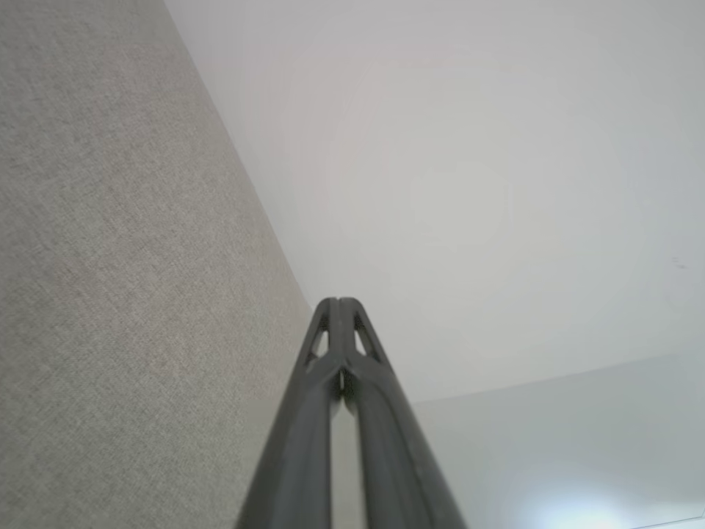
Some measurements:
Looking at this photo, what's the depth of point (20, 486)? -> 5.2 inches
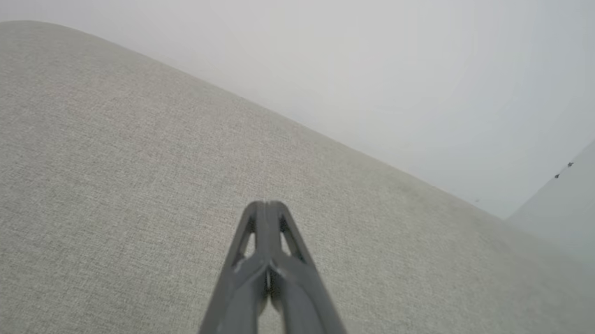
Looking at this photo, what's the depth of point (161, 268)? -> 8.5 inches
